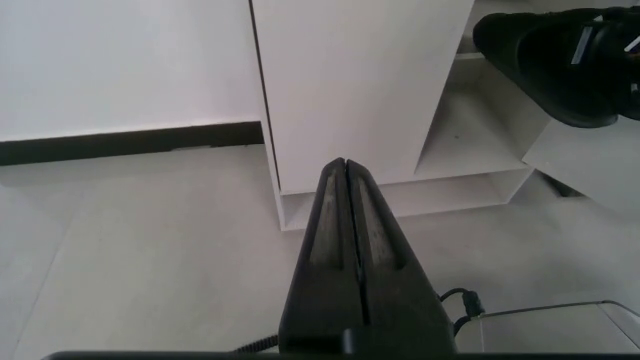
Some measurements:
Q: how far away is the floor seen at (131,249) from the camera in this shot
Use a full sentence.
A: Relative to the camera, the floor seen at (131,249) sits at a depth of 49.3 centimetres.
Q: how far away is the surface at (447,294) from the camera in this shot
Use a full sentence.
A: Relative to the camera, the surface at (447,294) sits at a depth of 45.0 centimetres.
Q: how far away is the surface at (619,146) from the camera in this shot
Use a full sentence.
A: Relative to the camera, the surface at (619,146) sits at a depth of 38.2 centimetres.
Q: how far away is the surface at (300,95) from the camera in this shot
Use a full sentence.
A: Relative to the camera, the surface at (300,95) sits at a depth of 32.8 centimetres.
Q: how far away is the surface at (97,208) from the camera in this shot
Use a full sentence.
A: Relative to the camera, the surface at (97,208) sits at a depth of 54.0 centimetres.
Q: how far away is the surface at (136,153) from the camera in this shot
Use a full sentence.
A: Relative to the camera, the surface at (136,153) sits at a depth of 62.3 centimetres.
